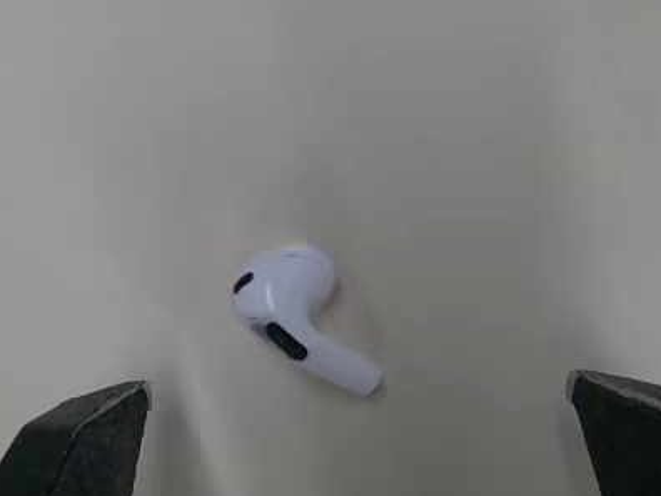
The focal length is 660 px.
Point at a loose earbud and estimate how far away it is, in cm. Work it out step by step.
Location: (299, 316)
Endpoints: (269, 251), (325, 381)
Size in the image = √((325 - 269)² + (381 - 251)²) = 142 px
Actual size ≈ 2.6 cm
Distance = focal length × actual size / size in the image = 660 × 2.6 / 142 = 12.1 cm
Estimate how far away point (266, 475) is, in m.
0.126
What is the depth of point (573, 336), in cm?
12.3
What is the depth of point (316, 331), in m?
0.118
